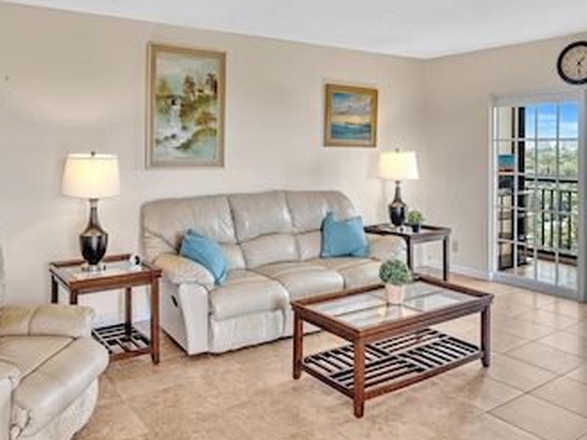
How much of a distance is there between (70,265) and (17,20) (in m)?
1.74

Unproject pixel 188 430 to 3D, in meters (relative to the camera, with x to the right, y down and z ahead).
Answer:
(-0.53, 1.02, 2.67)

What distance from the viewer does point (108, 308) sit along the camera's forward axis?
3940mm

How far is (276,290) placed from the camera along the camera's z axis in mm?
3722

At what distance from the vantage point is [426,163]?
607 cm

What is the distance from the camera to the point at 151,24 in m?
3.88

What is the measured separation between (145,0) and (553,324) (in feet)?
13.0

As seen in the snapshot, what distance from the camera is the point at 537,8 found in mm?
3810

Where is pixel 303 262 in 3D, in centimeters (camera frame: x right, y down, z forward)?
(6, 33, 441)

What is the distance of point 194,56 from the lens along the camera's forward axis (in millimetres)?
4118

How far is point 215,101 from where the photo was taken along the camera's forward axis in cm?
430

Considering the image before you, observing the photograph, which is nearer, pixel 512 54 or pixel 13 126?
pixel 13 126

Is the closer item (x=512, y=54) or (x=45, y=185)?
(x=45, y=185)

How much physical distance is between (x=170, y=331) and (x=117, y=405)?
0.93 metres

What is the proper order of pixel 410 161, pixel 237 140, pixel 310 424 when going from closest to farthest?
pixel 310 424
pixel 237 140
pixel 410 161

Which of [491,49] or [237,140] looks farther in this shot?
[491,49]

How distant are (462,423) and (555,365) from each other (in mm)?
1108

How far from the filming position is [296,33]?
176 inches

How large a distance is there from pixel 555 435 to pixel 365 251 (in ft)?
6.93

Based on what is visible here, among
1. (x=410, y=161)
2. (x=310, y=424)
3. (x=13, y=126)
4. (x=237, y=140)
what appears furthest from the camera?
(x=410, y=161)

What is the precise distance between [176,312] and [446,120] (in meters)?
3.78

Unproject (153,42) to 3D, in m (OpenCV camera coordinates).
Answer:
(-1.12, -1.42, 3.90)

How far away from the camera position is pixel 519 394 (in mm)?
3208
